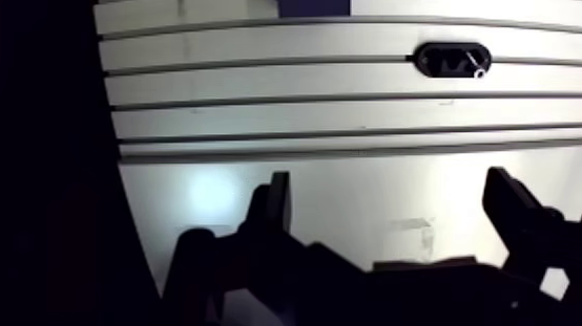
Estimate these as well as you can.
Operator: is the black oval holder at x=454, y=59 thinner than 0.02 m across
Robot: no
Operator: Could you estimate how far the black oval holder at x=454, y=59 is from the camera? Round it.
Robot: 0.48 m
